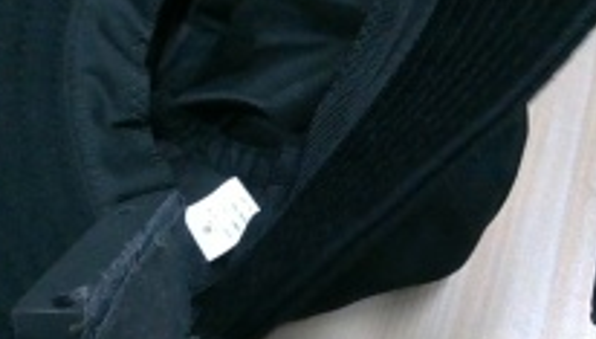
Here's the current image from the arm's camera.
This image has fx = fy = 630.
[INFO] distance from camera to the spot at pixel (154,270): 3.4 in
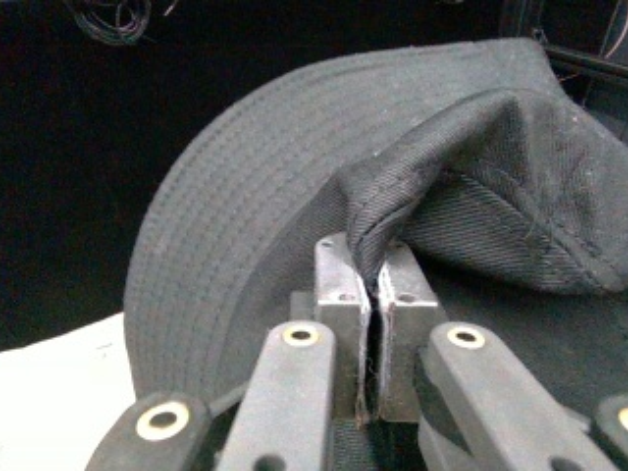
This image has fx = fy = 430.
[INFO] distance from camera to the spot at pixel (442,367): 2.6 in
